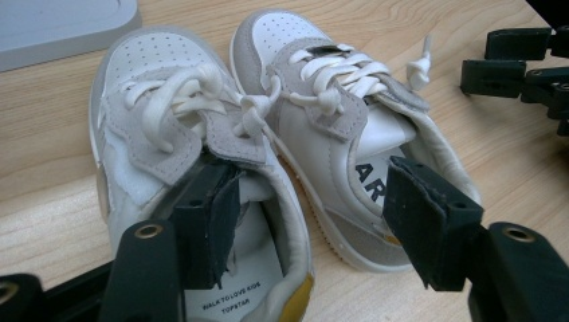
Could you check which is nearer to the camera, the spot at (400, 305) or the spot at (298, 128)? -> The spot at (298, 128).
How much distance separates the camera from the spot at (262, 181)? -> Approx. 0.089m.
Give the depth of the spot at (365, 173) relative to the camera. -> Approx. 0.148m.
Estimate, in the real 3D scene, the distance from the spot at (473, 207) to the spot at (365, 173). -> Approx. 0.080m.
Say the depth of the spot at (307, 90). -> Approx. 0.124m.
